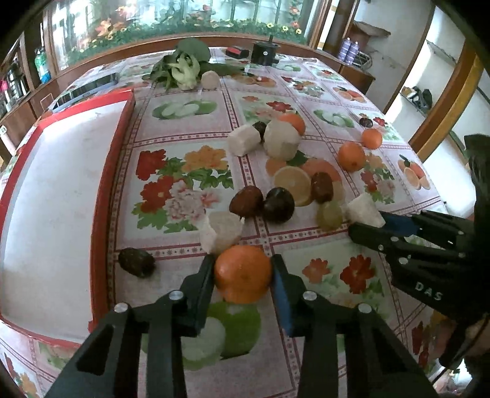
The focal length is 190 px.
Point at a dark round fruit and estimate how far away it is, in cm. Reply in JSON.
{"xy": [279, 200], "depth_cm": 13.8}
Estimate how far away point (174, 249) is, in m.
0.128
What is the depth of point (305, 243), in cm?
14.6
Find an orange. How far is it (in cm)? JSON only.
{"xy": [242, 268], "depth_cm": 9.7}
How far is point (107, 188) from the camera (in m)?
0.124
